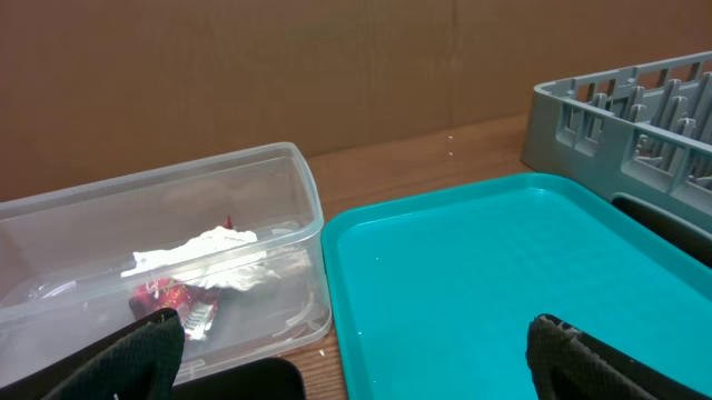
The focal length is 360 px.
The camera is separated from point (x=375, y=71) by 57 cm.
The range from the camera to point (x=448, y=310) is 30 cm.
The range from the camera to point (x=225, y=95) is 54 cm.
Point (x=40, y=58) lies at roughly 46 cm from the camera.
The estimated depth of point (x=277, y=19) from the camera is 51 cm.
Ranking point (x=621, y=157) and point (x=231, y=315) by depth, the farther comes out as point (x=621, y=157).
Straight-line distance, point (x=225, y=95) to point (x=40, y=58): 23 cm.
